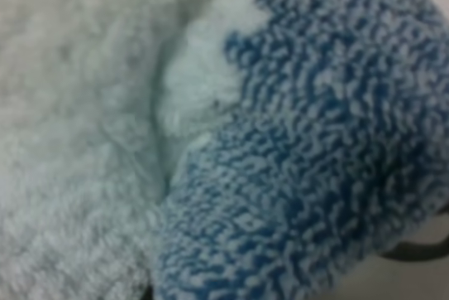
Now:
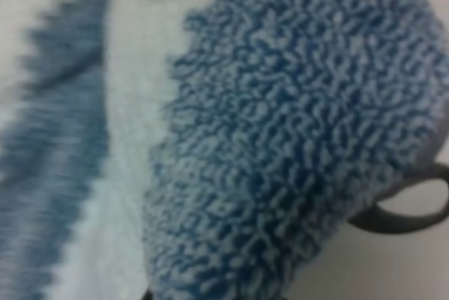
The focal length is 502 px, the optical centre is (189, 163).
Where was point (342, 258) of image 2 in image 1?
out of view
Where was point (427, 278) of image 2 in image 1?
out of view
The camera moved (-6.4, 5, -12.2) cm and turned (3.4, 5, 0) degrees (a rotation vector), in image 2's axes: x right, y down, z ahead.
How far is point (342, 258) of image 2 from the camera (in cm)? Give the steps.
Match in image 1: out of view, so can't triangulate
Depth ~ 26.5 cm
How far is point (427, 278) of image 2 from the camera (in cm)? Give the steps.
Match in image 1: out of view, so can't triangulate
Depth ~ 28.2 cm
